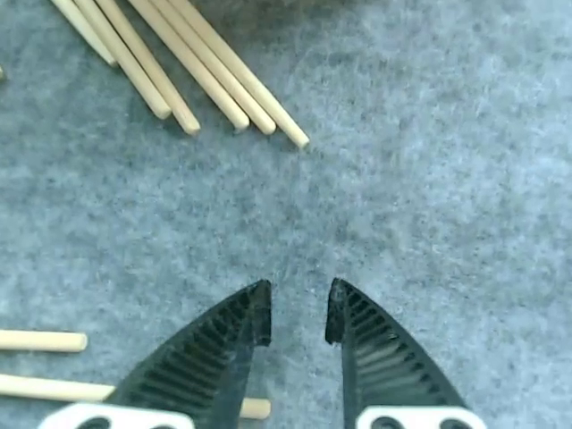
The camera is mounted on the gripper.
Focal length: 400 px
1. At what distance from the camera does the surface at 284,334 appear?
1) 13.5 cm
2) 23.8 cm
1
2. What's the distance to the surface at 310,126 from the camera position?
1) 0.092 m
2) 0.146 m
2
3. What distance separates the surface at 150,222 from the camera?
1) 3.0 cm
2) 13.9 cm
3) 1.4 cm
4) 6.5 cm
2
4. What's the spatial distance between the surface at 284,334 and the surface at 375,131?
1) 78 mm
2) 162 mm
1
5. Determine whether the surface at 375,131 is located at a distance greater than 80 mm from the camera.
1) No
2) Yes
2
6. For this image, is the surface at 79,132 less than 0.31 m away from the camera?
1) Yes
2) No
1
